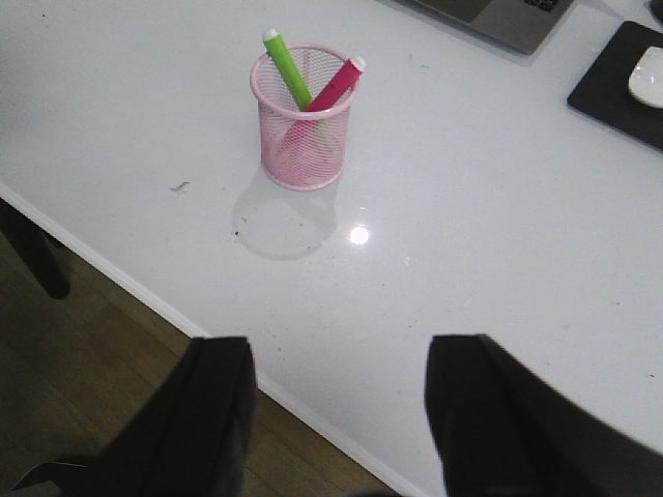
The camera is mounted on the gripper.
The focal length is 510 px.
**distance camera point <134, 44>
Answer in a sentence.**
The distance from the camera to point <134, 44> comes out to 22.8 in.

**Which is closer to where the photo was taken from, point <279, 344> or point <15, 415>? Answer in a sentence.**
Weighing point <279, 344> against point <15, 415> for camera distance, the nearer is point <279, 344>.

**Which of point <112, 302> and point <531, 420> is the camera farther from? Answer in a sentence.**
In this photo, of point <112, 302> and point <531, 420>, the more distant one is point <112, 302>.

